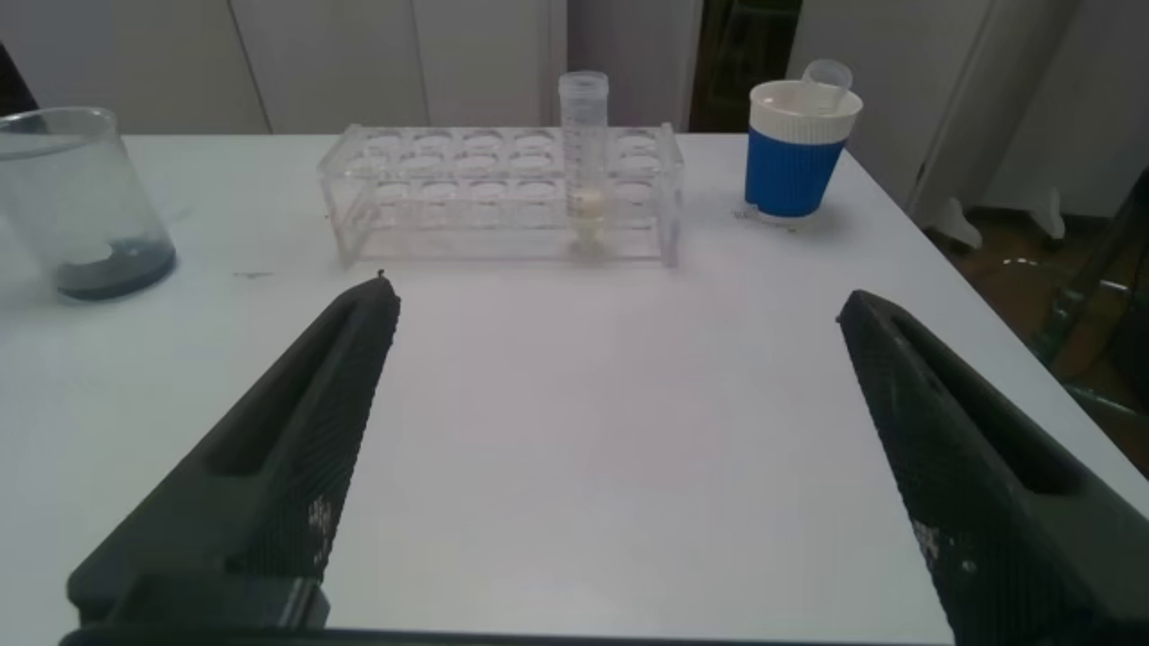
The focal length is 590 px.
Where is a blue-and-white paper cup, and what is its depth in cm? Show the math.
Location: (799, 135)
Endpoints: (798, 218), (807, 82)
Size in the image = sqrt((807 - 798)^2 + (218 - 82)^2) = 136 px
Real size ≈ 10.1 cm
Depth = focal length * real size / size in the image = 590 * 10.1 / 136 = 43.8 cm
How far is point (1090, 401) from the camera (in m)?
1.080
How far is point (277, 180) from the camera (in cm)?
52.2
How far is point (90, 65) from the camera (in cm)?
115.1
